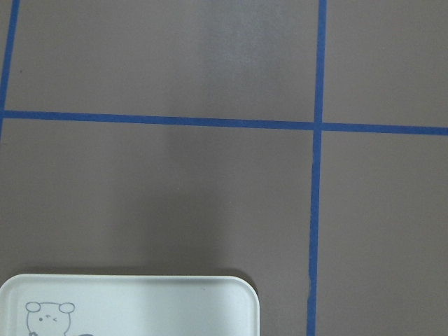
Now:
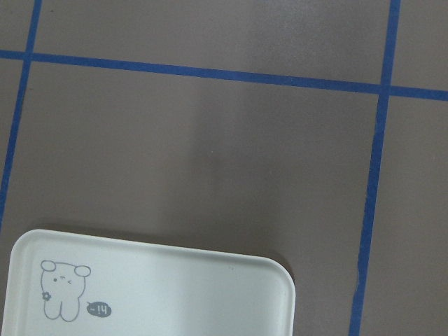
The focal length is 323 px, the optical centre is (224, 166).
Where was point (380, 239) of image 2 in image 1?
[324, 250]
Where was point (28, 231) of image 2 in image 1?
[11, 277]
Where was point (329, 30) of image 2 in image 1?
[268, 79]
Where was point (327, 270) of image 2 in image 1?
[284, 281]
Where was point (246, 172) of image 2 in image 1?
[209, 204]
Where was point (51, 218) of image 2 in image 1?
[32, 261]
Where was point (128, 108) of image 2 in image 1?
[99, 154]
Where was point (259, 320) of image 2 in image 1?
[231, 332]
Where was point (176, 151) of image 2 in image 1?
[146, 190]
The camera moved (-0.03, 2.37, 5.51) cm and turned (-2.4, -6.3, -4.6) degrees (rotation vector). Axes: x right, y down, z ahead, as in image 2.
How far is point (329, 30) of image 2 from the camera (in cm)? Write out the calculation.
Match in image 1: (268, 79)
Lens distortion: small
Without the rotation = (268, 79) rotated by (2.4, 6.3, 4.6) degrees = (313, 68)
Shift in y = 68 − 30 = 38 px
Pixels from centre = 68 − 166 = -98 px
Depth = (focal length × move down − pixels from centre × move ahead) ÷ shift = (323 × 2.37 − (-98) × 5.51) ÷ 38 = (765.51 − (-539.98)) ÷ 38 = 1305.49 ÷ 38 = 34.4 cm
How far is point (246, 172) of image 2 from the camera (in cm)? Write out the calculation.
Match in image 1: (209, 204)
Lens distortion: small
Without the rotation = (209, 204) rotated by (2.4, 6.3, 4.6) degrees = (242, 190)
Shift in y = 190 − 172 = 18 px
Pixels from centre = 190 − 166 = 24 px
Depth = (focal length × move down − pixels from centre × move ahead) ÷ shift = (323 × 2.37 − 24 × 5.51) ÷ 18 = (765.51 − 132.24) ÷ 18 = 633.27 ÷ 18 = 35.2 cm
